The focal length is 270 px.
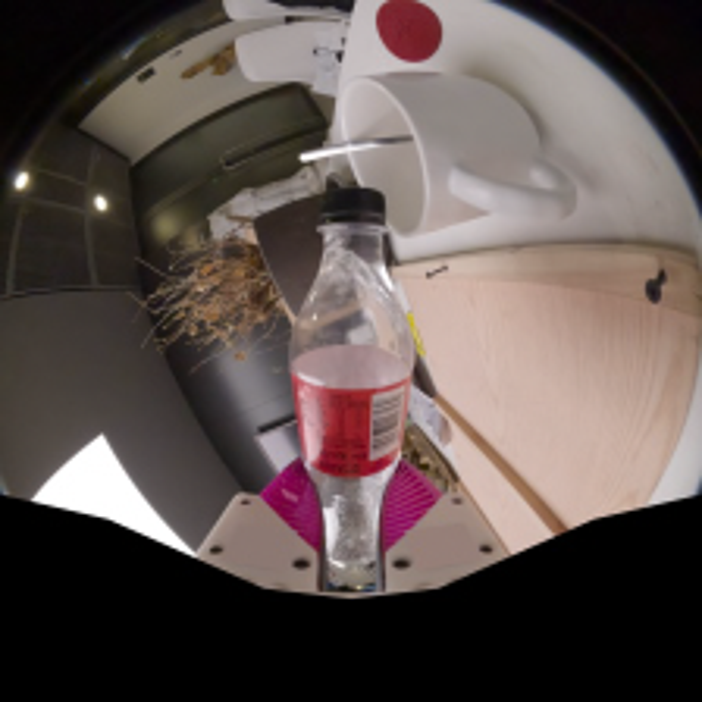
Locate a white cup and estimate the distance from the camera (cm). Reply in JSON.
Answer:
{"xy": [471, 142], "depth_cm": 7.4}

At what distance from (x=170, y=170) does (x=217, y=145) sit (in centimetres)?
69.8

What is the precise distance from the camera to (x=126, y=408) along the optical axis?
1.62m

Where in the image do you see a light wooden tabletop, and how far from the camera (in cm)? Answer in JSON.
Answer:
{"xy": [565, 361], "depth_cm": 14.5}

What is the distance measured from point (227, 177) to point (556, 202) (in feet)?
11.23

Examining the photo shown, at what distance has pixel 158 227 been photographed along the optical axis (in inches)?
95.13

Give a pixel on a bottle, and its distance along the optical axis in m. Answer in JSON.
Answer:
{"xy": [349, 393], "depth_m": 0.091}

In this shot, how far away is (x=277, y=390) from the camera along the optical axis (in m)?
2.69

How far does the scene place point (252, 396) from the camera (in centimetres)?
267.6

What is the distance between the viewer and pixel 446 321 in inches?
13.48

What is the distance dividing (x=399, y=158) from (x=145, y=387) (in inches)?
108.13

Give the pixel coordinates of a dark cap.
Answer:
[361,208]

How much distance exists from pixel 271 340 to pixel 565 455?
8.615ft

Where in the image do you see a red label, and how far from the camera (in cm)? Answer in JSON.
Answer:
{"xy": [349, 418], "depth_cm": 9.4}

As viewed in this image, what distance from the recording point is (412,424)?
0.99 m

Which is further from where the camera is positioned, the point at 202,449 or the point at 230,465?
the point at 230,465

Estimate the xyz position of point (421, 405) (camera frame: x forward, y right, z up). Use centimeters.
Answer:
(72.3, 18.8, -15.4)

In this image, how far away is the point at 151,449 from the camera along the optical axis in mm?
1725

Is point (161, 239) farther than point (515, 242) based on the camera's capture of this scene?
Yes

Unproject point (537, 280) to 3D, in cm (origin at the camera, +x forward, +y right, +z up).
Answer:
(13.0, 10.9, 4.1)

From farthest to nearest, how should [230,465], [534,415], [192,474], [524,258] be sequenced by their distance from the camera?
[230,465] > [192,474] > [534,415] > [524,258]

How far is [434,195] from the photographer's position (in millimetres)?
88
